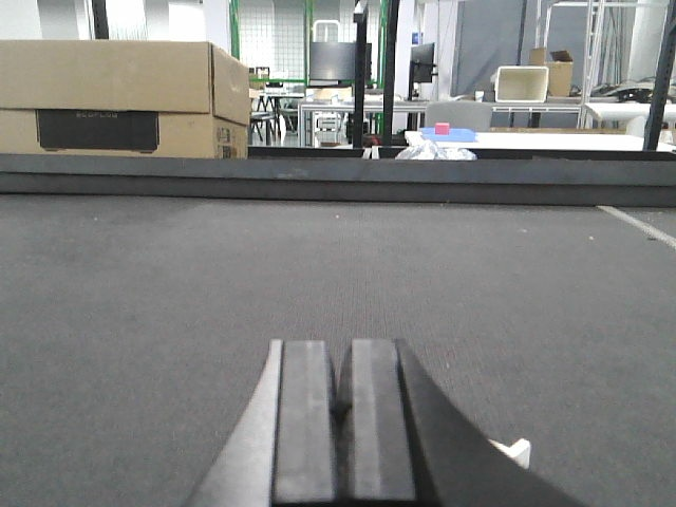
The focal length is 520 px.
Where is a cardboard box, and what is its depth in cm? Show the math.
Pixel: (88, 97)
Endpoints: (123, 155), (125, 42)
Size in the image = √((125 − 123)² + (155 − 42)²) = 113 px
Physical size ≈ 21.1 cm
Depth = focal length × physical size / size in the image = 520 × 21.1 / 113 = 97.1 cm
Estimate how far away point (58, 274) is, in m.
0.632
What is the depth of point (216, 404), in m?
0.383
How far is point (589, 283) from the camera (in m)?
0.606
